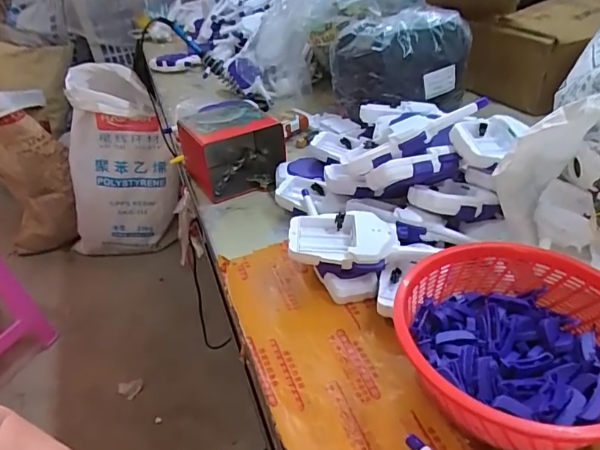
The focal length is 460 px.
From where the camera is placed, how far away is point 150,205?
156.5 cm

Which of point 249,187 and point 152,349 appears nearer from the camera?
point 249,187

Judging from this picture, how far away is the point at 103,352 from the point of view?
1.337 metres

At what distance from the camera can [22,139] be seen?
4.528 ft

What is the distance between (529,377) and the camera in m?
0.358

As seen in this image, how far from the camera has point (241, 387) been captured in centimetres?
121.5

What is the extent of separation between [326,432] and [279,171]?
1.250 feet

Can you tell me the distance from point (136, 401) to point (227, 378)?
0.266 m

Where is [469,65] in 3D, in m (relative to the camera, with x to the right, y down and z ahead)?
(0.287, -0.271, 0.785)

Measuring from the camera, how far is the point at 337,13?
801 millimetres

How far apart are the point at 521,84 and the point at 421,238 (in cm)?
47.3

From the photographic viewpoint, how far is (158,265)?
169.5 centimetres

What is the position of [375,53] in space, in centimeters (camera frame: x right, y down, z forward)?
(11.9, -26.9, 72.3)

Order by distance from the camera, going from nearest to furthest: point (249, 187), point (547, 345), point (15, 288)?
1. point (547, 345)
2. point (249, 187)
3. point (15, 288)

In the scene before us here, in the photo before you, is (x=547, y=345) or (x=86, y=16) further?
(x=86, y=16)

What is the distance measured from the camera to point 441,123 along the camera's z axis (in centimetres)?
50.9

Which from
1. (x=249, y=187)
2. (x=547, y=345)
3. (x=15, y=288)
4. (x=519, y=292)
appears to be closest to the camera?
(x=547, y=345)

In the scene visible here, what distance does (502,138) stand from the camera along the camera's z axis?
0.519 meters

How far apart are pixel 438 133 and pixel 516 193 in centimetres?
11.4

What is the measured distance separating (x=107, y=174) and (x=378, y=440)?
4.346 ft

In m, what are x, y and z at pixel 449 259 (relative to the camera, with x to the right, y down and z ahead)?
(0.135, 0.031, 0.416)

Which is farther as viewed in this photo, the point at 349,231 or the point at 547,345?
the point at 349,231

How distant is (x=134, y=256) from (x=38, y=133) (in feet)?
1.762
